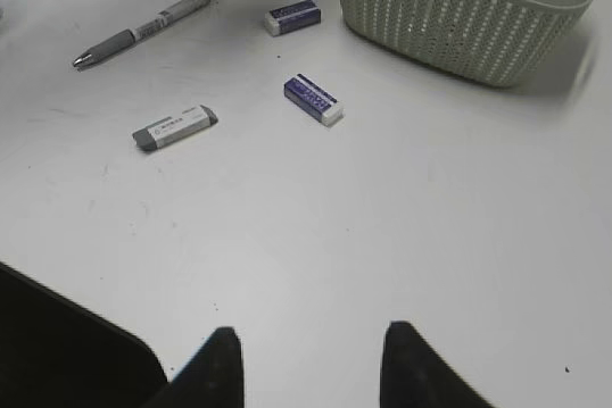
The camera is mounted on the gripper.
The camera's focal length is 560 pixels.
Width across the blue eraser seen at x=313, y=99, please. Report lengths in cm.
2.2
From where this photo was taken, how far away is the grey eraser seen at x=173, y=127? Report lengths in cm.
41.4
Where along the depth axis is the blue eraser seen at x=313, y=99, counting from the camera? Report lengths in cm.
43.9
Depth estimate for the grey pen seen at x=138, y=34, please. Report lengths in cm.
46.6
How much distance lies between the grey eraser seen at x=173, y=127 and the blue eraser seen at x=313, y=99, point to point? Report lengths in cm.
11.0
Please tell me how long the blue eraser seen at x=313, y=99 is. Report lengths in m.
0.052
